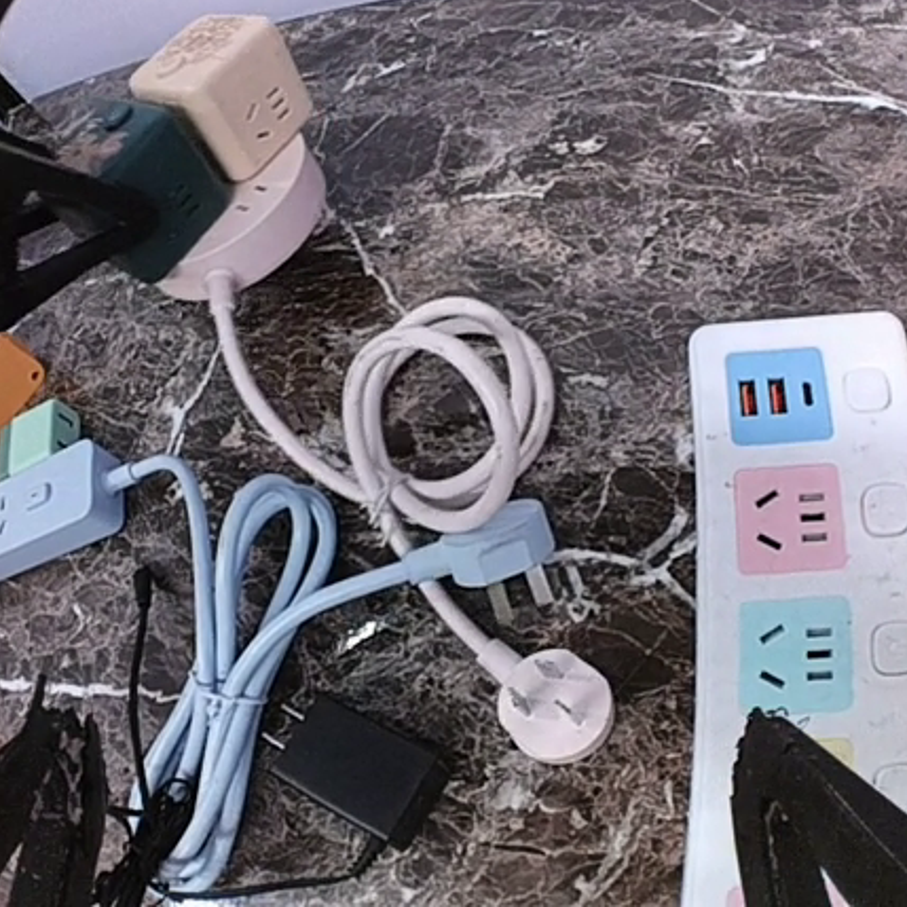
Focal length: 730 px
- How far would the fingers have to move in a straight line to touch the black plug seen at 356,768? Answer in a sentence.
- The gap is 137 mm.
